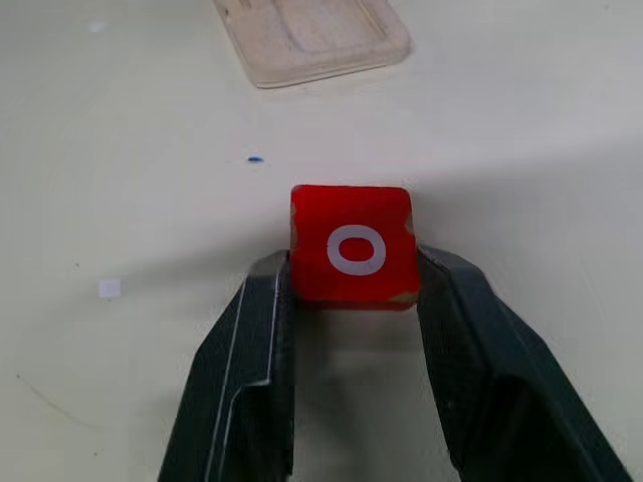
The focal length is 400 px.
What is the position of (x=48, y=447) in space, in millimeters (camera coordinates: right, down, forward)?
(-56, 43, 81)

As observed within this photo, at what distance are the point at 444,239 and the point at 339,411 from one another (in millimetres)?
55

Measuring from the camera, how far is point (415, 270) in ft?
0.30

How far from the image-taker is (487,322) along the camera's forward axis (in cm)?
6.5

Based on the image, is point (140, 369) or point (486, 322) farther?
point (140, 369)

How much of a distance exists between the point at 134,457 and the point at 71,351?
2.8cm

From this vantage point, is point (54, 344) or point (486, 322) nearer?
point (486, 322)

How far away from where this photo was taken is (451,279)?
7.6 cm

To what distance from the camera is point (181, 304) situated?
3.82 inches

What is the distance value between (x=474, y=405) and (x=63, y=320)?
3.57 inches

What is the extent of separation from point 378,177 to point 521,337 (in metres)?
0.07

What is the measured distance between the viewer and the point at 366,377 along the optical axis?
0.09m

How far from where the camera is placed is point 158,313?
0.10m

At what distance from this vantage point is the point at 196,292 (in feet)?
0.32

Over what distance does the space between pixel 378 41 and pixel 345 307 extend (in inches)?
4.08

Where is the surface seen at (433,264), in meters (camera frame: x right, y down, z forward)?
(0.025, 0.005, 0.085)

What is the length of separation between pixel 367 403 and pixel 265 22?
0.430 feet

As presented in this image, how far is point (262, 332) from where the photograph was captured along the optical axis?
6.6cm

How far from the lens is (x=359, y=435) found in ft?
0.28

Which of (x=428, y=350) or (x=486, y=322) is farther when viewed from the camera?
(x=428, y=350)

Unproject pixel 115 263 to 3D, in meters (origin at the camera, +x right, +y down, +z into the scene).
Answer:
(-0.051, 0.006, 0.101)
